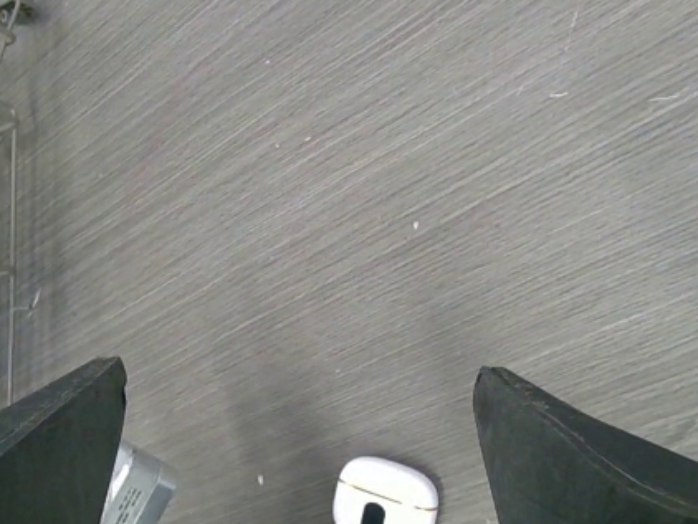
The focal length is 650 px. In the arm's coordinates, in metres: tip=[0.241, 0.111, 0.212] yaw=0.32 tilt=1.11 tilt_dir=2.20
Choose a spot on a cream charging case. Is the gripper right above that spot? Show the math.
Cream charging case: pixel (384, 508)
Where the gripper would land: (512, 397)
Offset right in the picture ≈ -0.058 m
Offset up in the picture ≈ -0.054 m
Picture right, in the arm's axes = (cos(yaw), sin(yaw)) = (cos(0.32), sin(0.32)) = (0.949, 0.315)
Picture up, in the arm's axes = (-sin(yaw), cos(yaw)) = (-0.315, 0.949)
Move = offset right · picture right + offset up · picture up = -0.058 · (0.949, 0.315) + (-0.054) · (-0.315, 0.949) = (-0.038, -0.070) m
New position = tip + move = (0.241, 0.111) + (-0.038, -0.070) = (0.203, 0.041) m
Distance to move = √((-0.038)² + (-0.070)²) = 0.080 m
Lined up (within 0.02 m)? 0.080 ≥ 0.02, so no
